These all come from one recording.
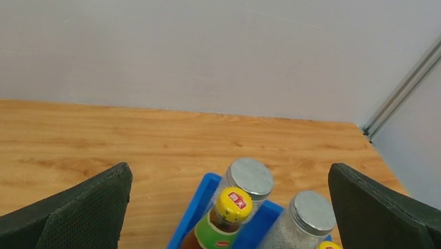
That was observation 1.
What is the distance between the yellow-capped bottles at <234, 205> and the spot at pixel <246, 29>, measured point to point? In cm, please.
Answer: 38.1
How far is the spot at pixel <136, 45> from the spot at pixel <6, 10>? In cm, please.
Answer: 18.2
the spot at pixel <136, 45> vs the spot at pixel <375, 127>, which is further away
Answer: spot at pixel <375, 127>
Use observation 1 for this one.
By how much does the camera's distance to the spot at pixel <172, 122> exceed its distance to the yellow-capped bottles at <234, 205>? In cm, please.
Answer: 34.8
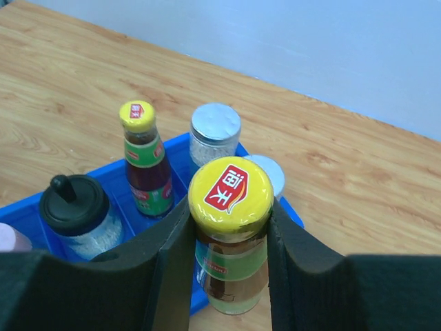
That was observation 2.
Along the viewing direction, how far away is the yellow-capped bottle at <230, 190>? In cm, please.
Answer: 11.3
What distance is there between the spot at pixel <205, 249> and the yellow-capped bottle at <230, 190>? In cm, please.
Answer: 3.3
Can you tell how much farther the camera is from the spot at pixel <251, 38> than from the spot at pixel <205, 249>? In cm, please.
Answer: 42.8
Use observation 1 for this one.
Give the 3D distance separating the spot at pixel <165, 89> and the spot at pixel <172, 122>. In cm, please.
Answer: 6.5
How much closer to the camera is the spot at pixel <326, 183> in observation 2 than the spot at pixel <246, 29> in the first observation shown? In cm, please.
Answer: 10.8
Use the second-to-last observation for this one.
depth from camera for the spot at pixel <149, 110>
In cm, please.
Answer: 65.7
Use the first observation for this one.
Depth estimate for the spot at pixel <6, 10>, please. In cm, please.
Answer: 46.3
